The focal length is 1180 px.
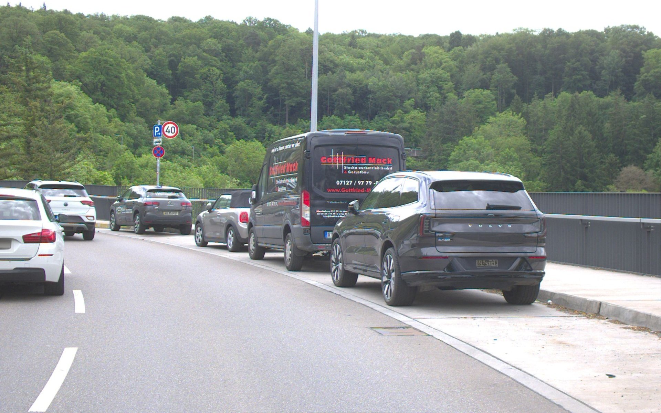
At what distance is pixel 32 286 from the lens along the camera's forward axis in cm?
1517

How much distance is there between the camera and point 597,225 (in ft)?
67.6

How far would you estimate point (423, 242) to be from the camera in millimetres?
14191

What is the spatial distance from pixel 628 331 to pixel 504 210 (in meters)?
2.32

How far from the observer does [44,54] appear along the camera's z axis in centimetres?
6666

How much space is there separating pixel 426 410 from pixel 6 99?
227 feet

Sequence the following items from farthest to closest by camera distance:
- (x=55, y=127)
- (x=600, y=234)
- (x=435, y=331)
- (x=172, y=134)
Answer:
1. (x=55, y=127)
2. (x=172, y=134)
3. (x=600, y=234)
4. (x=435, y=331)

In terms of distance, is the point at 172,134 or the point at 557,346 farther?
the point at 172,134

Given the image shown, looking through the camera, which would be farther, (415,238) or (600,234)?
(600,234)

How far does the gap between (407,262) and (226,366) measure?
503 centimetres

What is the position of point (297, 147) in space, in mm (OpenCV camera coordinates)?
(-569, -1002, 21807)

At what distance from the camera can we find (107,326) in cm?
1275

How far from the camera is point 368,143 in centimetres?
2066

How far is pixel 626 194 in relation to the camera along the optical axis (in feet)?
64.3

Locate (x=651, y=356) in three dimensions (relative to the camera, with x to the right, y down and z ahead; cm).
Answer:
(301, 143, 1102)

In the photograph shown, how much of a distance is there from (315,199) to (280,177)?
7.21ft

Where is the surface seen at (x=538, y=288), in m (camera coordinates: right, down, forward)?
(2.71, 1.10, 15.16)

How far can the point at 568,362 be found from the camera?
10509 millimetres

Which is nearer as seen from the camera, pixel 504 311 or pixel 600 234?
pixel 504 311

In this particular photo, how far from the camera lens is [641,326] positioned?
43.2ft

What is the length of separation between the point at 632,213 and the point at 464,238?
244 inches

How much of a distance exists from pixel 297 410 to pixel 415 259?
6306 mm

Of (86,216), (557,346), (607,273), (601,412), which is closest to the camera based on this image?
(601,412)
